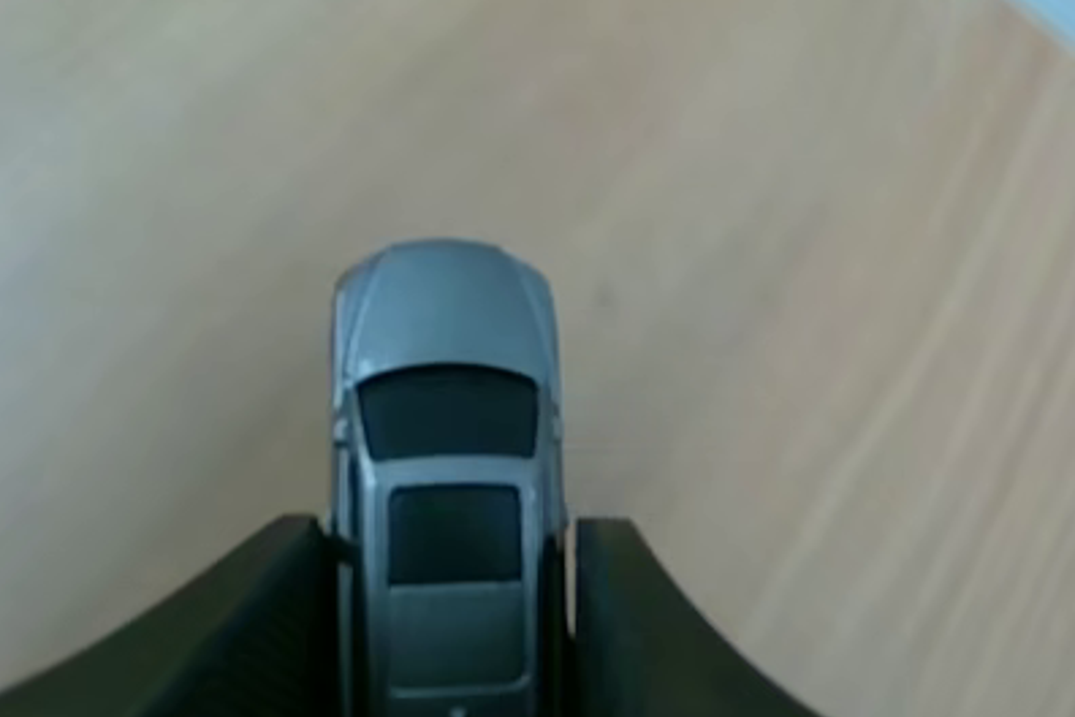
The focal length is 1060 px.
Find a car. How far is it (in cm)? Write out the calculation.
Pixel: (449, 430)
Endpoints: (335, 547), (566, 547)
Size in pixels = 566 - 335 = 231 px
Physical size ~ 2.4 cm
Depth = focal length * physical size / size in pixels = 1060 * 2.4 / 231 = 11.0 cm
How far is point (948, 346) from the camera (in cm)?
20.1
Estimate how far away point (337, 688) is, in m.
0.109
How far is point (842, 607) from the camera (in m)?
0.178
